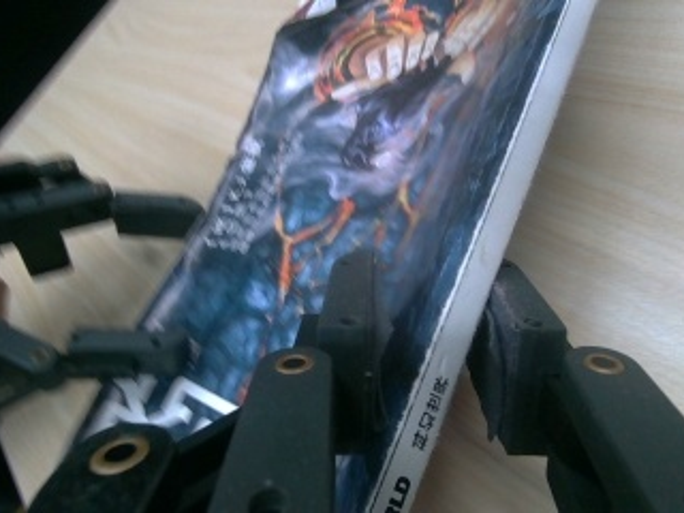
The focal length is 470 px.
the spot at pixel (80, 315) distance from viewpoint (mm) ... 270
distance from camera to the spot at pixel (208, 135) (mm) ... 281
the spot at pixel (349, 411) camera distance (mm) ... 71
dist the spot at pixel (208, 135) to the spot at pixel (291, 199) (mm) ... 109
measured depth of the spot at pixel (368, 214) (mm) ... 174
